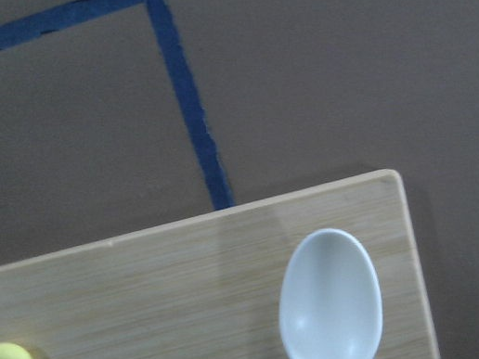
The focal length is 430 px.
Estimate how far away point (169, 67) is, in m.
0.19
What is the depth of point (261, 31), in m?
0.19
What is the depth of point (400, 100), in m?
0.19
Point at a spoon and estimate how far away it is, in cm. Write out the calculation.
Location: (330, 299)
Edges: (279, 329), (381, 329)
Size in the image = 381 − 279 = 102 px
Real size ≈ 3.6 cm
Depth = focal length × real size / size in the image = 430 × 3.6 / 102 = 15.2 cm
